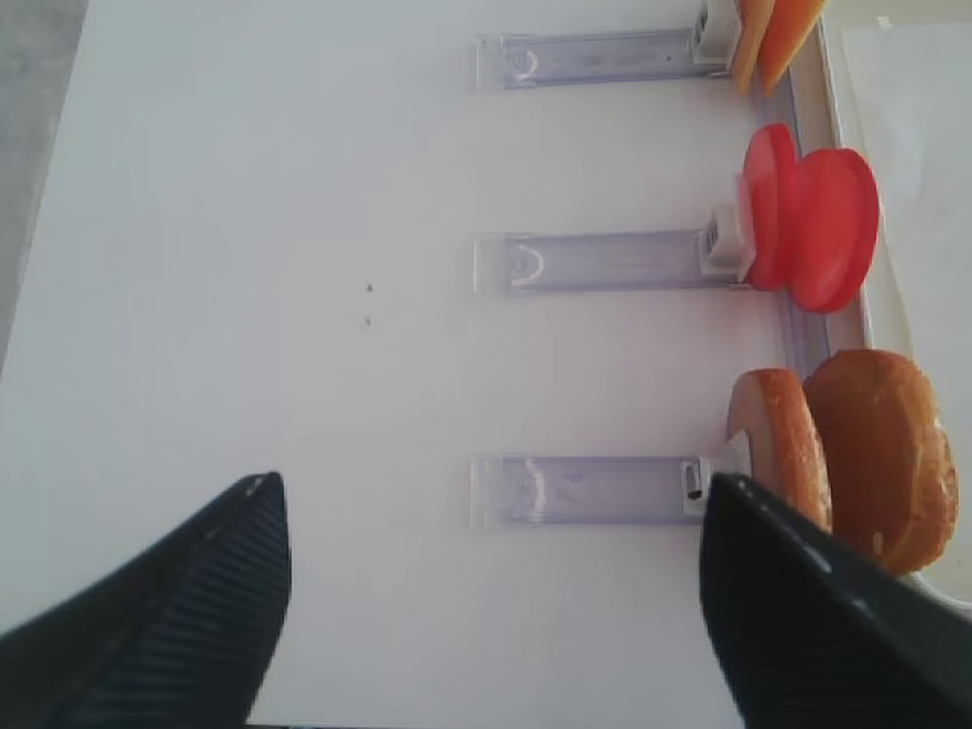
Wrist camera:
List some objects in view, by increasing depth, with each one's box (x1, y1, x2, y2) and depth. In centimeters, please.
brown bread bun: [727, 369, 832, 532]; 28.4 cm
brown bread bun: [805, 349, 957, 576]; 29.1 cm
red tomato slice: [822, 149, 879, 311]; 32.9 cm
red tomato slice: [790, 149, 863, 311]; 34.7 cm
red tomato slice: [743, 125, 797, 290]; 35.3 cm
clear plastic rail: [471, 456, 705, 525]; 38.6 cm
clear plastic rail: [474, 229, 740, 296]; 42.7 cm
clear plastic rail: [477, 29, 727, 90]; 47.2 cm

